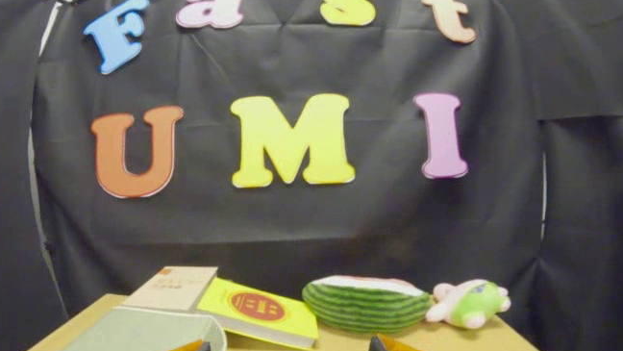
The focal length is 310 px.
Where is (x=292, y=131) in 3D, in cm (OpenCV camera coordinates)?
(-5.2, -14.6, 87.9)

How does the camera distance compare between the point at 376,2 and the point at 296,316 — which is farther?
the point at 376,2

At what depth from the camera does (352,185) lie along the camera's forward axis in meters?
0.870

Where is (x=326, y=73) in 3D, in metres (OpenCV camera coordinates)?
(0.049, -0.355, 0.889)

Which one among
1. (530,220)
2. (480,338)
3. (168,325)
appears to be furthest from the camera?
(530,220)

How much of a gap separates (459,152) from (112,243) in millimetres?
1149

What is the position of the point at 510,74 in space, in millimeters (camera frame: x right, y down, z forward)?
(677, -420, 831)

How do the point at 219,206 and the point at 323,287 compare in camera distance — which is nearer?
the point at 323,287

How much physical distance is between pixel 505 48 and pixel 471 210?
676mm

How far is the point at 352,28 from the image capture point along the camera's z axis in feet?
2.924

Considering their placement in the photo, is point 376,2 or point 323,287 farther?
point 376,2

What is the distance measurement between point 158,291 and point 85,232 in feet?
1.618

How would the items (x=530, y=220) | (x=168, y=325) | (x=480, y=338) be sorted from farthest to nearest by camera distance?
(x=530, y=220)
(x=480, y=338)
(x=168, y=325)

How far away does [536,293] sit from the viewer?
743 millimetres

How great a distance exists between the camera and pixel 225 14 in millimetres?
887

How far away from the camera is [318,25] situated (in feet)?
2.928

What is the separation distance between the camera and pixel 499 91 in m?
0.845

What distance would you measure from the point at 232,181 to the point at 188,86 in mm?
376

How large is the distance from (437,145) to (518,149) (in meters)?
0.295

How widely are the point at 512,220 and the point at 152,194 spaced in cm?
113.7

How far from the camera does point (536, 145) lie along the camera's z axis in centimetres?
80.8

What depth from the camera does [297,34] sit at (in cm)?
89.0

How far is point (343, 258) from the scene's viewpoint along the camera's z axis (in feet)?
2.806
